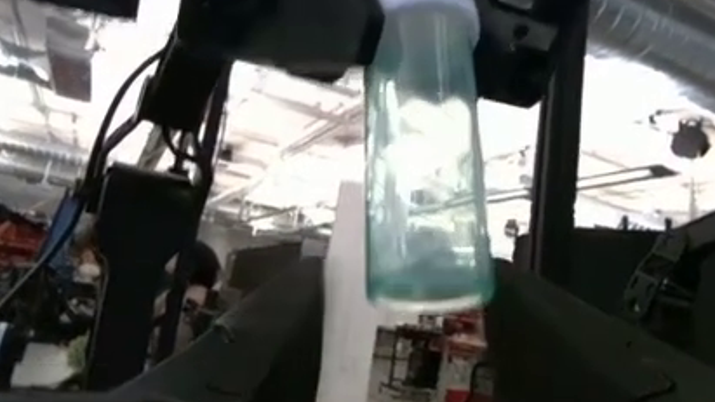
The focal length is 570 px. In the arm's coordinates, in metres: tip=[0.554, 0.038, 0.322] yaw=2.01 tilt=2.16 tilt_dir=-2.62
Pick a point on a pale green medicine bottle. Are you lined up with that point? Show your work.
Pale green medicine bottle: pixel (427, 166)
Where the gripper would land if lowered vertically: (414, 285)
Gap right in the image ≈ 0.000 m
Gap up in the image ≈ -0.004 m
Image right, in the arm's axes = (cos(yaw), sin(yaw)) = (cos(2.01), sin(2.01)) = (-0.425, 0.905)
Image up, in the arm's axes = (-sin(yaw), cos(yaw)) = (-0.905, -0.425)
Move = gap right × image right + gap up × image up = 0.000 × (-0.425, 0.905) + (-0.004) × (-0.905, -0.425) = (0.004, 0.002) m
New position = tip + move = (0.554, 0.038) + (0.004, 0.002) = (0.558, 0.040) m
Length of the move = √(0.004² + 0.002²) = 0.004 m
Lined up (within 0.02 m)? 0.004 < 0.02, so yes
